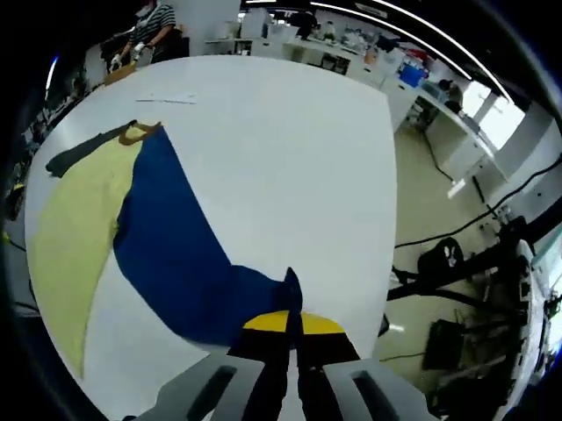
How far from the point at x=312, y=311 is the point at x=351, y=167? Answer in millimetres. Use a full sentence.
Between the point at x=351, y=167 and the point at x=312, y=311, the distance is 215 mm.
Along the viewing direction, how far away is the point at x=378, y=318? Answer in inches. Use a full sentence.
From the lens, the point at x=378, y=318 is about 6.5 in away.
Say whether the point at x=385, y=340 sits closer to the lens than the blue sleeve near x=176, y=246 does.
no
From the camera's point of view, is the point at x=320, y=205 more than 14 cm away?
yes
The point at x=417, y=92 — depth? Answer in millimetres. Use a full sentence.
Seen from the camera, the point at x=417, y=92 lies at a depth of 1244 mm.
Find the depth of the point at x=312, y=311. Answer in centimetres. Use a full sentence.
Seen from the camera, the point at x=312, y=311 lies at a depth of 16.2 cm.
